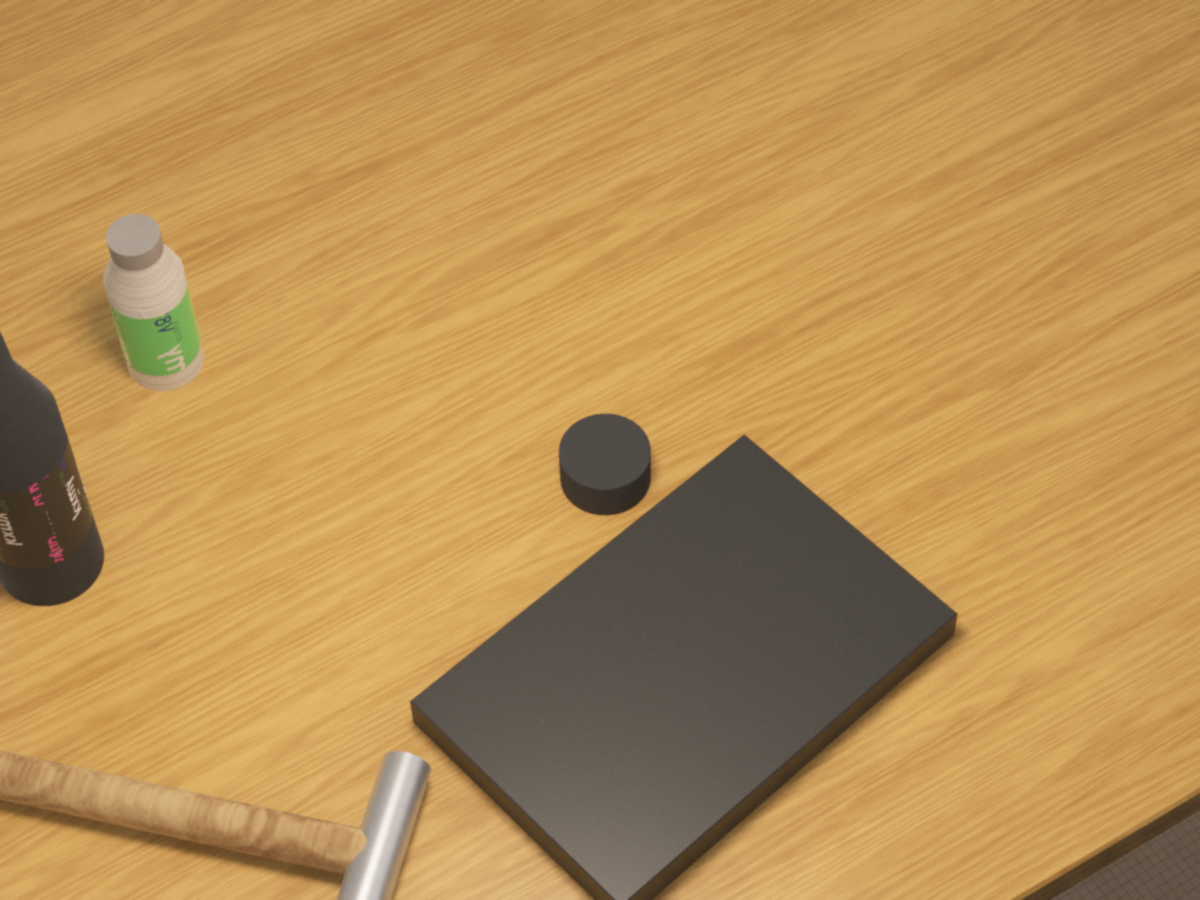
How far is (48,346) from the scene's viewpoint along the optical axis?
5.149 feet

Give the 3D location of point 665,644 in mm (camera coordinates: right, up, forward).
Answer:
(35, -104, 1417)

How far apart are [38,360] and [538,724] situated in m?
0.40

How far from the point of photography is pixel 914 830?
138.0 centimetres

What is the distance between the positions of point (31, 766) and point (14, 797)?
1.9 centimetres

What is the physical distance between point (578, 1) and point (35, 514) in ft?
1.77

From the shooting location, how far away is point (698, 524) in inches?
57.48

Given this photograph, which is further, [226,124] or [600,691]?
[226,124]

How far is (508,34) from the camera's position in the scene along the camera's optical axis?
170.5 cm

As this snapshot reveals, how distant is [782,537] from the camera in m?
1.45

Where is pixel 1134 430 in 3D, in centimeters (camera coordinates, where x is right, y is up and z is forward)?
(30.7, 1.1, 152.0)

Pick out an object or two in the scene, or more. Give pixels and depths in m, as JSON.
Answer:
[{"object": "bottle", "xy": [151, 305], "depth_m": 1.483}, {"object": "cap", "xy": [605, 464], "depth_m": 1.481}]

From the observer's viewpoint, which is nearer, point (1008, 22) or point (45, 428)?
point (45, 428)

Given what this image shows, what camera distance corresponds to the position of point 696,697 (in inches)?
55.06

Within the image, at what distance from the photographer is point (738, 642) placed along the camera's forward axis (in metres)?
1.42

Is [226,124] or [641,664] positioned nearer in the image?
[641,664]

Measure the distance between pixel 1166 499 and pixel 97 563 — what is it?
601mm

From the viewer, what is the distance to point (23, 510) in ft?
4.55
